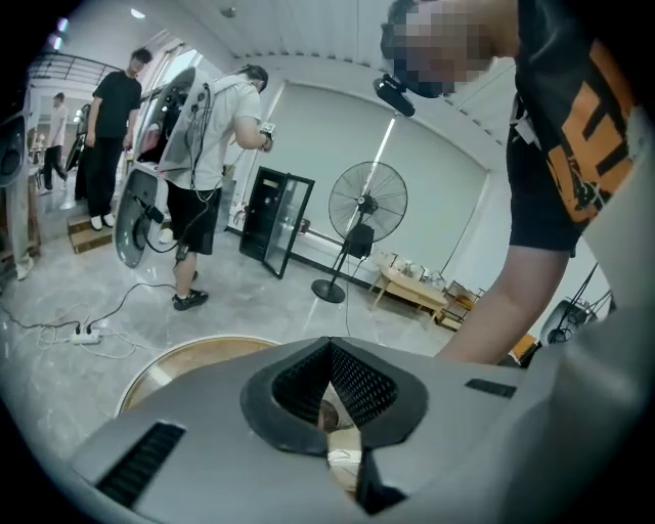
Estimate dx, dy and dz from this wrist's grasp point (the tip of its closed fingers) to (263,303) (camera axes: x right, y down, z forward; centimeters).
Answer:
(-51.7, 32.0, 107.7)

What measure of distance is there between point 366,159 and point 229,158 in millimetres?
1929

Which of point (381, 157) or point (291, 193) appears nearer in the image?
point (291, 193)

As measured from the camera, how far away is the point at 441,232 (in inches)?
80.07

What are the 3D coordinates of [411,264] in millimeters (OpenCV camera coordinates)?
(1211, 90, 1990)

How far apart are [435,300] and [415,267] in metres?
0.596

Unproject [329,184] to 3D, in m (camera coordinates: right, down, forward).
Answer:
(0.050, -1.038, 2.048)

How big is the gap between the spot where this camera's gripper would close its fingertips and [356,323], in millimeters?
1400

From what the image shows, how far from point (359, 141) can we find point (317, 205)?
1.093m

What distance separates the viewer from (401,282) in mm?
1547

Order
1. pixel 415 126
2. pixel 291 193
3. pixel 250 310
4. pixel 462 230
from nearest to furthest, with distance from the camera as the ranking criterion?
pixel 250 310 < pixel 291 193 < pixel 415 126 < pixel 462 230

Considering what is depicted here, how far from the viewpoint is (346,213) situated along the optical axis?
1437mm

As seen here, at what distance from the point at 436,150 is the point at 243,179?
9.598 ft

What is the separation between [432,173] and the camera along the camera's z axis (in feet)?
5.955

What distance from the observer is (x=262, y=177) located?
1.495 metres

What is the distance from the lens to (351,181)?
52.93 inches

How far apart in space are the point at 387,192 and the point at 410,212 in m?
0.992

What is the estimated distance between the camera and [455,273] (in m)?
2.106

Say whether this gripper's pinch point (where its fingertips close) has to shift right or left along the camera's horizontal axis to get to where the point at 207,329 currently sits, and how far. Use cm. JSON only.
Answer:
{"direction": "left", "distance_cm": 74.5}

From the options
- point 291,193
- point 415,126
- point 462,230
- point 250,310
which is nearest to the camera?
point 250,310

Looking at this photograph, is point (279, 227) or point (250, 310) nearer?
point (250, 310)

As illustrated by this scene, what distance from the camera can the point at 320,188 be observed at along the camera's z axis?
2077mm

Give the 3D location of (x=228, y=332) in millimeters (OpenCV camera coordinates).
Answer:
(-613, 470, 827)

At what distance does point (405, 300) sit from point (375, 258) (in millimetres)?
818

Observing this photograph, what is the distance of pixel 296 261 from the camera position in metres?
2.107

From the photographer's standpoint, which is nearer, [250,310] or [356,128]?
[250,310]

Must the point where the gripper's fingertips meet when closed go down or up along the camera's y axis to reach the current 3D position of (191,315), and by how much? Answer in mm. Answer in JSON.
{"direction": "down", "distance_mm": 327}
